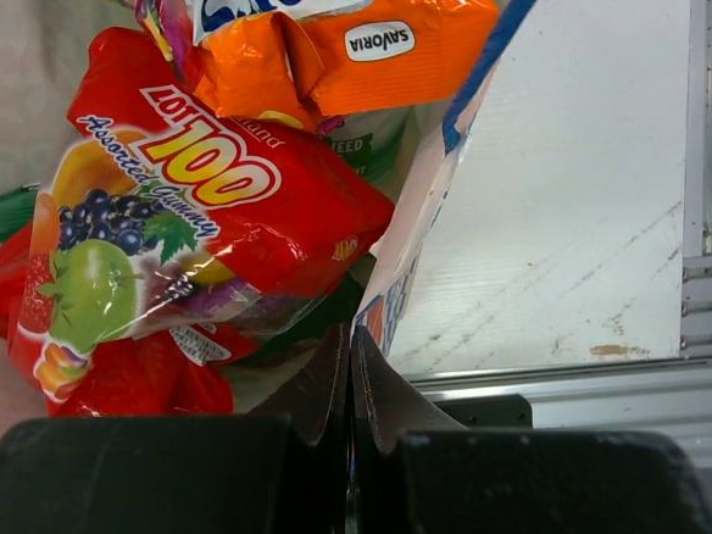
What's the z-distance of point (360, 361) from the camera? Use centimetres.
11.1

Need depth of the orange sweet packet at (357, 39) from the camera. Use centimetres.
14.2

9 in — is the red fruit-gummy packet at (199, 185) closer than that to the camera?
yes

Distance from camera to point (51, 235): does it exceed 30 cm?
no

